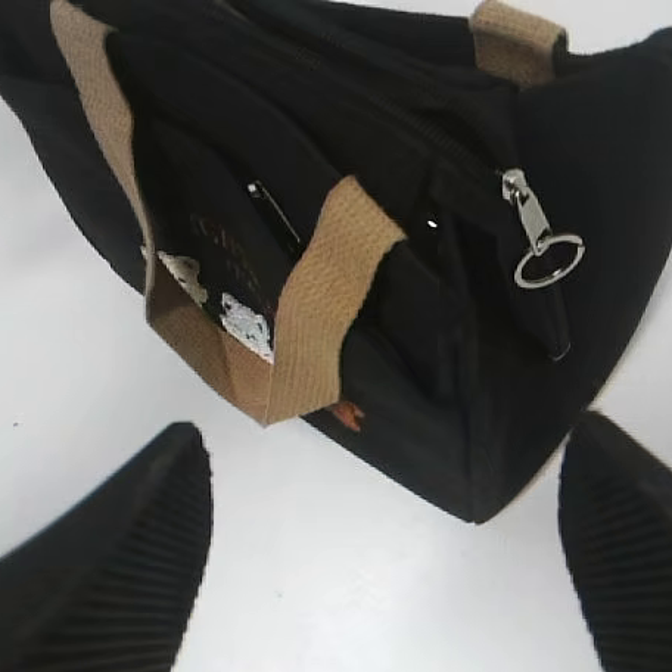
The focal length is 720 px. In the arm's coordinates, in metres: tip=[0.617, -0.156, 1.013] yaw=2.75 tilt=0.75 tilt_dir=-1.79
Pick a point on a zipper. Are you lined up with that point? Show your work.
Zipper: at (538, 240)
Going straight down, the gripper lands at: (458, 531)
Offset right in the image ≈ 0.035 m
Offset up in the image ≈ 0.083 m
Image right, in the arm's axes = (cos(yaw), sin(yaw)) = (cos(2.75), sin(2.75)) = (-0.924, 0.382)
Image up, in the arm's axes = (-sin(yaw), cos(yaw)) = (-0.382, -0.924)
Move = offset right × image right + offset up × image up = 0.035 × (-0.924, 0.382) + 0.083 × (-0.382, -0.924) = (-0.064, -0.063) m
Goal = tip + move = (0.617, -0.156) + (-0.064, -0.063) = (0.553, -0.219) m
Distance to move = √((-0.064)² + (-0.063)²) = 0.090 m
Lined up (within 0.02 m)? 0.090 ≥ 0.02, so no
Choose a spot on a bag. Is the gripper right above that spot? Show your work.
Bag: at (627, 164)
Going straight down, the gripper lands at: (458, 531)
Offset right in the image ≈ 0.063 m
Offset up in the image ≈ 0.102 m
Image right, in the arm's axes = (cos(yaw), sin(yaw)) = (cos(2.75), sin(2.75)) = (-0.924, 0.382)
Image up, in the arm's axes = (-sin(yaw), cos(yaw)) = (-0.382, -0.924)
Move = offset right × image right + offset up × image up = 0.063 × (-0.924, 0.382) + 0.102 × (-0.382, -0.924) = (-0.097, -0.070) m
Goal = tip + move = (0.617, -0.156) + (-0.097, -0.070) = (0.520, -0.226) m
Distance to move = √((-0.097)² + (-0.070)²) = 0.120 m
Lined up (within 0.02 m)? 0.120 ≥ 0.02, so no
